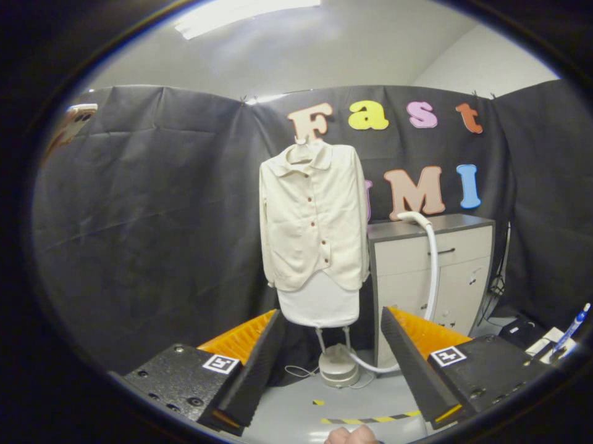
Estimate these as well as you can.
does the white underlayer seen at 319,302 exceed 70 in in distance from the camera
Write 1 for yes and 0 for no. 0
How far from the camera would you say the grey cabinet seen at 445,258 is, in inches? 22.9
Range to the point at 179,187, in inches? 27.8
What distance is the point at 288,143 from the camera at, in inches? 43.1
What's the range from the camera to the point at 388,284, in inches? 26.3
